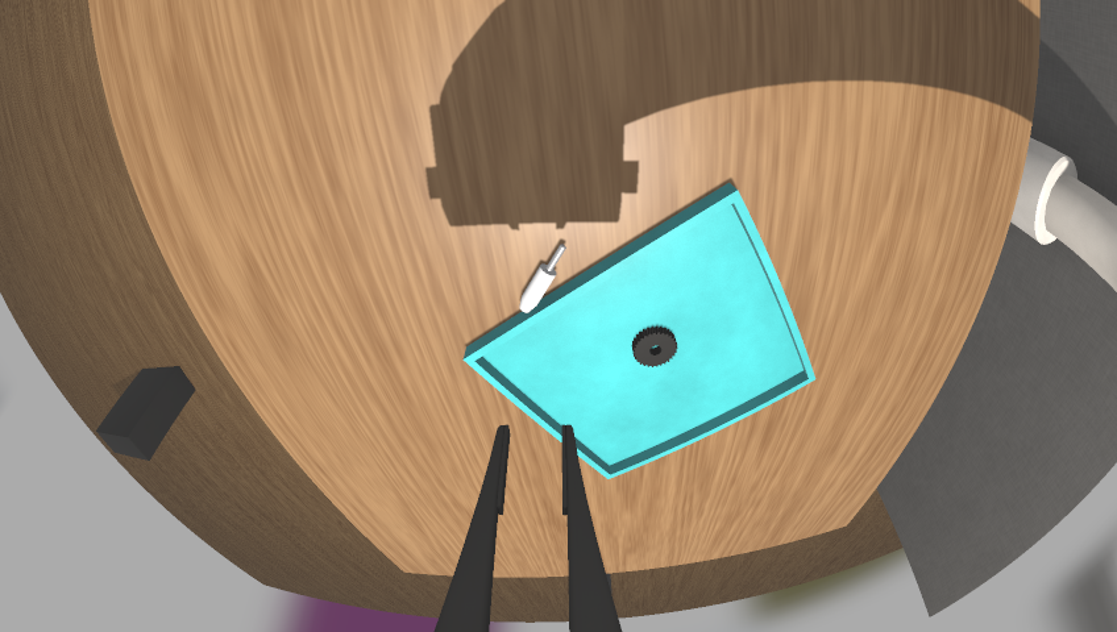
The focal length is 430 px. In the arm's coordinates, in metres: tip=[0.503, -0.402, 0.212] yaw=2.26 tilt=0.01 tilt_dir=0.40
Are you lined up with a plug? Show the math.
Plug: at (540, 282)
Spot straight below the gripper: (543, 273)
Offset right in the image ≈ -0.002 m
Offset up in the image ≈ -0.005 m
Image right, in the arm's axes = (cos(yaw), sin(yaw)) = (cos(2.26), sin(2.26)) = (-0.636, 0.772)
Image up, in the arm's axes = (-sin(yaw), cos(yaw)) = (-0.772, -0.636)
Move = offset right × image right + offset up × image up = -0.002 × (-0.636, 0.772) + (-0.005) × (-0.772, -0.636) = (0.005, 0.002) m
New position = tip + move = (0.503, -0.402) + (0.005, 0.002) = (0.508, -0.400) m
Length of the move = √(0.005² + 0.002²) = 0.005 m
Lined up (within 0.02 m)? 0.005 < 0.02, so yes
